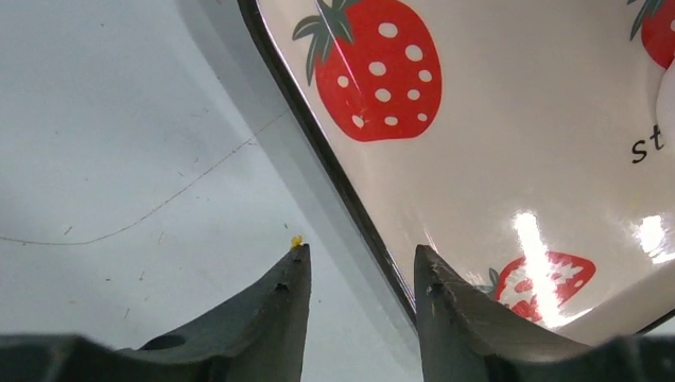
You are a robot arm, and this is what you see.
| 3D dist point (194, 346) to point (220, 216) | 3.9 inches |
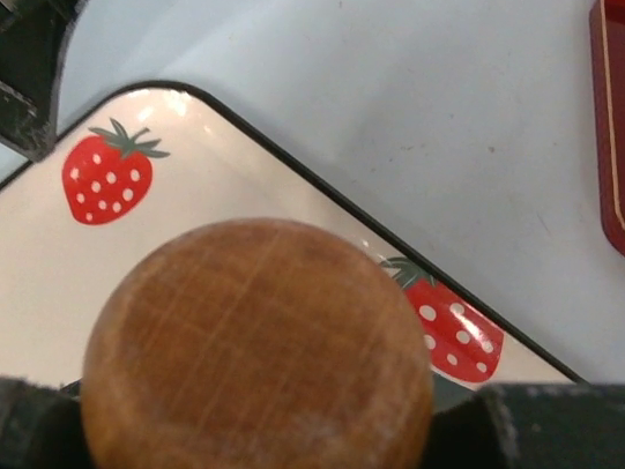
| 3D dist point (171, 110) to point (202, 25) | 3.0 inches |
